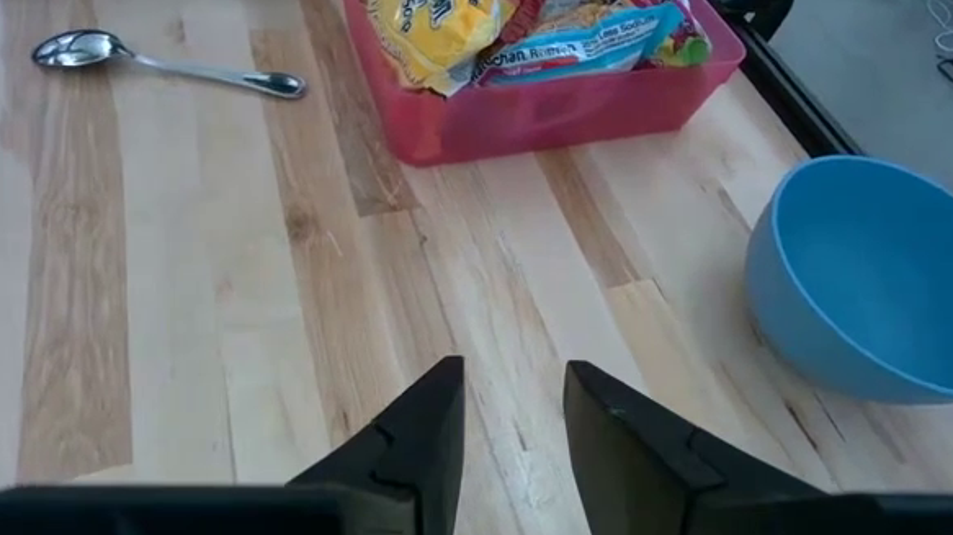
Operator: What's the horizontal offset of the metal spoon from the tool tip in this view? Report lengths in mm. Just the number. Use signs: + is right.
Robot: -275
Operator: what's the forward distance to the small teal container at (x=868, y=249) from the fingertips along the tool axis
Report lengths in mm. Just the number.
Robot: 232
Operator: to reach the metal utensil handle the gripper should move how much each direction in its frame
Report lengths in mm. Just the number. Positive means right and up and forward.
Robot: (-143, 60, 303)
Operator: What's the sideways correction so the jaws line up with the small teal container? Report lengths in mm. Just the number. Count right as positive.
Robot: 247
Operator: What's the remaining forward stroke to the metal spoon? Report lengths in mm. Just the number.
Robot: 290
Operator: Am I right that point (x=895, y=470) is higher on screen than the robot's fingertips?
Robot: no
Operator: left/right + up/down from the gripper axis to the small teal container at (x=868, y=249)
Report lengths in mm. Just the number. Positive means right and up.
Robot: (247, -40)
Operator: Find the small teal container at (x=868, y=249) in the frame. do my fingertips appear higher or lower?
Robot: lower
